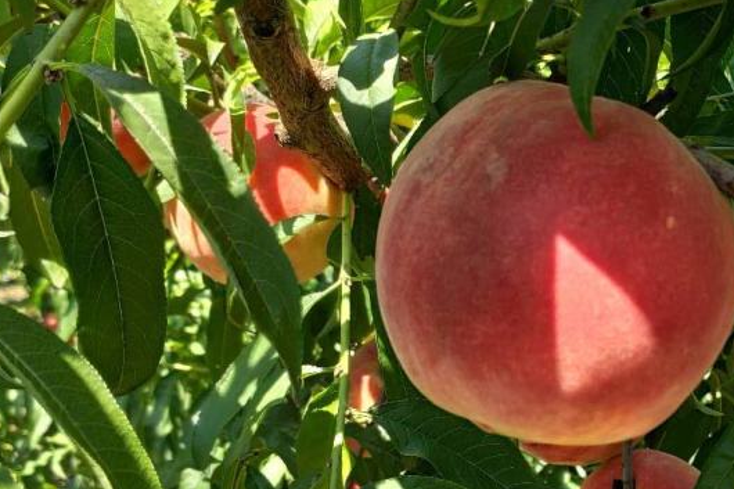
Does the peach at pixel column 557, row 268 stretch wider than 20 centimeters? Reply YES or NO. NO
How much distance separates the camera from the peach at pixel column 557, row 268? 36.0 centimeters
